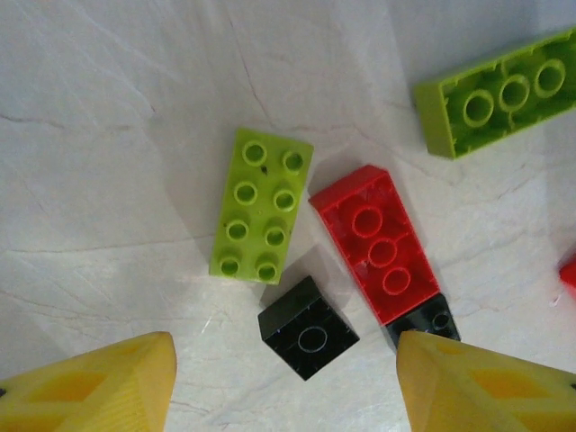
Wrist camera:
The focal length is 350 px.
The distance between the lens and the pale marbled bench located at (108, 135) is 0.137 meters.
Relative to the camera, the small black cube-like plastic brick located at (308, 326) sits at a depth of 0.151 meters.
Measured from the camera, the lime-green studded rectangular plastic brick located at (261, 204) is 0.146 meters away.
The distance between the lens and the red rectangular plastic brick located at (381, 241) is 0.152 meters.
